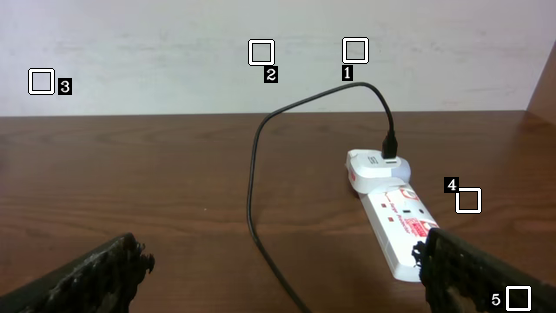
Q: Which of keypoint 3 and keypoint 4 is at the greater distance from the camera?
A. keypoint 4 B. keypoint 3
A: B. keypoint 3
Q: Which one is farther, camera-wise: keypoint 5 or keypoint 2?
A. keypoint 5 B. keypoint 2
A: B. keypoint 2
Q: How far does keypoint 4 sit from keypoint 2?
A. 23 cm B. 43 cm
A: B. 43 cm
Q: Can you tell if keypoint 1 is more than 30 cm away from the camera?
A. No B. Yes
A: B. Yes
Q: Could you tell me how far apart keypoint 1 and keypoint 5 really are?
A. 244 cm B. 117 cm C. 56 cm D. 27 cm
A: C. 56 cm
